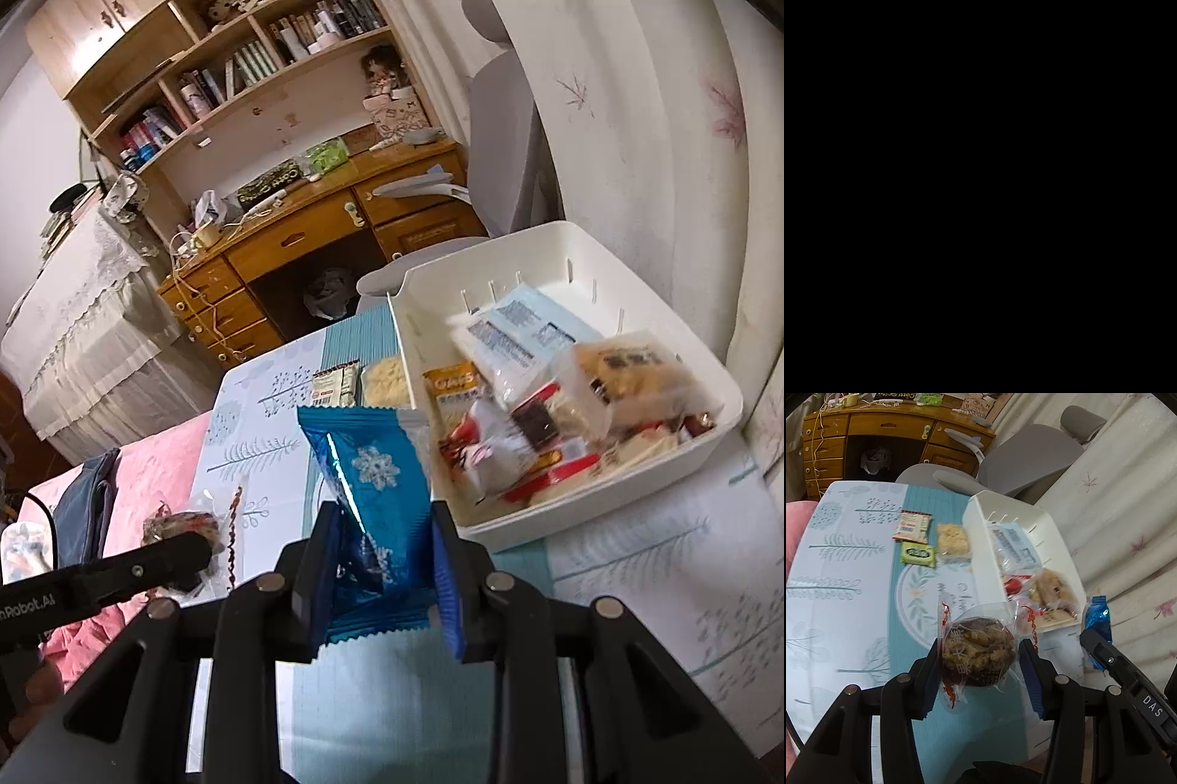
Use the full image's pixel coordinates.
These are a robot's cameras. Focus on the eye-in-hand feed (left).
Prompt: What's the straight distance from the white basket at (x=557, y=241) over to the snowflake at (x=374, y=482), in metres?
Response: approximately 0.415 m

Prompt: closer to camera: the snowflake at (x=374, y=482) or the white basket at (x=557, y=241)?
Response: the snowflake

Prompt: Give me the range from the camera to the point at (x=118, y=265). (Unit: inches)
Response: approximately 44.4 in

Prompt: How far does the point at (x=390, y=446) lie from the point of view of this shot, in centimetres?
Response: approximately 11.3 cm

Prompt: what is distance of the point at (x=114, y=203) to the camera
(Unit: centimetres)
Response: approximately 99.1 cm

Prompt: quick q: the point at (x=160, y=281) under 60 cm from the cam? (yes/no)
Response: no

